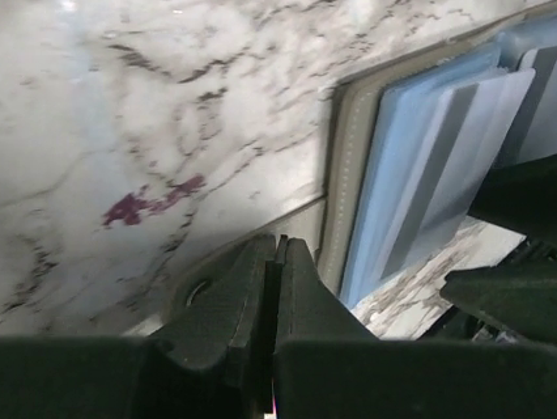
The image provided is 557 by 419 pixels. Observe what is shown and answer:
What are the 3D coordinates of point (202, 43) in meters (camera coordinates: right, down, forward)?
(-0.015, -0.034, 0.103)

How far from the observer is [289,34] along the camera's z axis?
4.62 inches

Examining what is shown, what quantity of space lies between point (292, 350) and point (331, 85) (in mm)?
112

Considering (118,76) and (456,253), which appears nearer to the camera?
(118,76)

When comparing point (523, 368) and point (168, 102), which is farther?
point (168, 102)

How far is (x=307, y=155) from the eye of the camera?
147 millimetres

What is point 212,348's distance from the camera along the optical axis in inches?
2.84

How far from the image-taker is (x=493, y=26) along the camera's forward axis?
0.577 feet

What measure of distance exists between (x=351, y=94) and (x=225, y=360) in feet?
0.30

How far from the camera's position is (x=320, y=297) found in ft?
0.32

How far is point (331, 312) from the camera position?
0.09m

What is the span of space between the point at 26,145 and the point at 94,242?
2.9cm

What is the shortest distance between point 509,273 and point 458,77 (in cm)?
6.7

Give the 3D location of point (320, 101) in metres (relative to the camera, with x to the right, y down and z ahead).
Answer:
(0.012, -0.029, 0.137)

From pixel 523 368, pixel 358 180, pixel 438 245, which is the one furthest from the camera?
pixel 438 245

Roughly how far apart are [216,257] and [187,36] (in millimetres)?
64

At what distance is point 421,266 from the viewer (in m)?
0.26

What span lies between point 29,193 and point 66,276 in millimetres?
24

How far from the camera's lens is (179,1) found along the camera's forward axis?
0.313 feet

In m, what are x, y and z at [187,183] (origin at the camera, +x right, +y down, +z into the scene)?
(-0.021, -0.006, 0.122)

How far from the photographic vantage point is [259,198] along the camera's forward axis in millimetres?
143

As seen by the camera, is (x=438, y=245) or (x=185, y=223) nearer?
(x=185, y=223)

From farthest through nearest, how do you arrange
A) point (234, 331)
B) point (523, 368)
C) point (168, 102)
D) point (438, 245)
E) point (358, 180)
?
point (438, 245) > point (358, 180) > point (168, 102) > point (234, 331) > point (523, 368)
